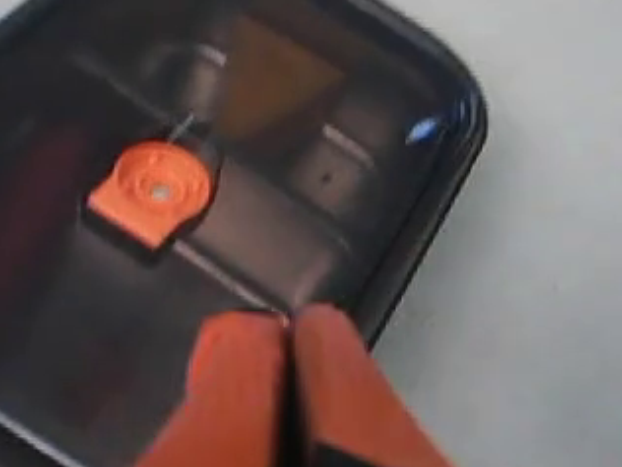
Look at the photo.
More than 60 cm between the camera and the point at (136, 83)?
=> nope
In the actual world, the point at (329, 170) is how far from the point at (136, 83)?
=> The point at (329, 170) and the point at (136, 83) are 8.0 cm apart.
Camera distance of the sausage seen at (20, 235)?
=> The sausage seen at (20, 235) lies at roughly 31.9 cm from the camera.
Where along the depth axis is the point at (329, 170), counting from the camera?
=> The point at (329, 170) has a depth from the camera of 37.1 cm.
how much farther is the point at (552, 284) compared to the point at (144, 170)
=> The point at (552, 284) is more remote from the camera than the point at (144, 170) by 11.8 cm.
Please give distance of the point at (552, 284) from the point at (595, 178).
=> The direct distance between the point at (552, 284) and the point at (595, 178) works out to 6.9 cm.
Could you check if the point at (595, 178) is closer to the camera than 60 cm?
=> yep
